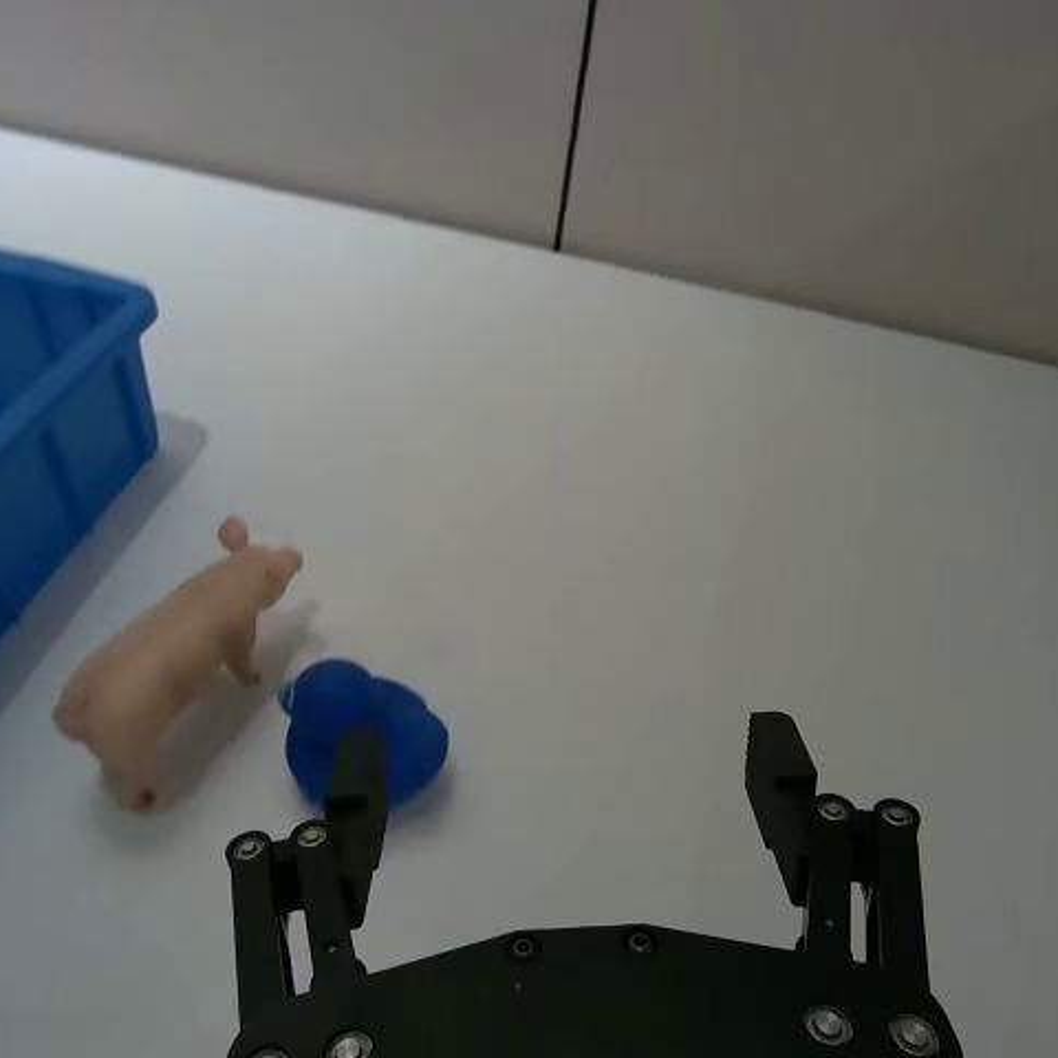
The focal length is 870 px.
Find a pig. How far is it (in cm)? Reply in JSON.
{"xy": [126, 695], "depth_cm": 24.3}
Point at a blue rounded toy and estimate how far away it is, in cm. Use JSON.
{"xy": [336, 695], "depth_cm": 26.3}
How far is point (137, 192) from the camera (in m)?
0.54
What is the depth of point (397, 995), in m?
0.10
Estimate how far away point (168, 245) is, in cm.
50.4
